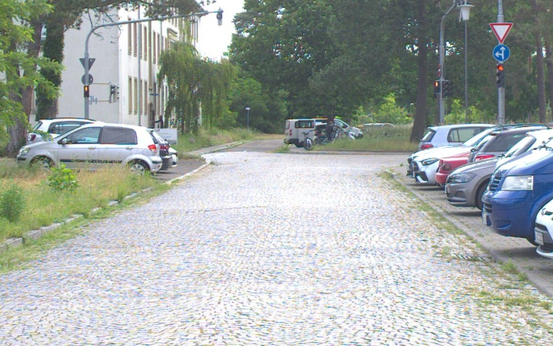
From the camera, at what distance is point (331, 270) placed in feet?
56.3

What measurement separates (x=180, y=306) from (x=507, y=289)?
3.80m

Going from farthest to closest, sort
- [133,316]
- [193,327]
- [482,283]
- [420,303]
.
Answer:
[482,283] > [420,303] > [133,316] > [193,327]

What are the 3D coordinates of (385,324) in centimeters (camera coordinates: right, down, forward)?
(83, 114, 1244)

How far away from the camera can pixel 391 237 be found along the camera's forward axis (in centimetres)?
2193

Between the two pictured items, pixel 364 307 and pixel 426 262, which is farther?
pixel 426 262

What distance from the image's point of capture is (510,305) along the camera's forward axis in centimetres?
1451

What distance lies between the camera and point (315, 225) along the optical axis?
24216 mm

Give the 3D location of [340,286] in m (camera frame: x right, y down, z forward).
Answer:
(0.62, 1.09, 15.83)

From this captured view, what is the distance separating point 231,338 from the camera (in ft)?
38.3

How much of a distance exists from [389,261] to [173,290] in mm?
4051

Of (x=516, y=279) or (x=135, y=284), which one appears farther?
(x=516, y=279)

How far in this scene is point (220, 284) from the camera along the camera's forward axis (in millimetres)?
15621

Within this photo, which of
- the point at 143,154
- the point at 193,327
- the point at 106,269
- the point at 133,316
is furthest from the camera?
the point at 143,154

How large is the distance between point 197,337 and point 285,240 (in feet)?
30.5

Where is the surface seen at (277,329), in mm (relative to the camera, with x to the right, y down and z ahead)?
(10, 1140, 12011)

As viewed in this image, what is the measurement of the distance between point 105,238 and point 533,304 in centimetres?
892

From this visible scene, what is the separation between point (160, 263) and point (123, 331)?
5.83 metres

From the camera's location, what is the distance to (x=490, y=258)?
1964 cm

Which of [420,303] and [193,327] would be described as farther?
[420,303]

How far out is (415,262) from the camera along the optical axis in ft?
61.1

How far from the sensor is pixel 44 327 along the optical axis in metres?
12.4

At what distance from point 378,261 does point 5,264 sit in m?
4.35
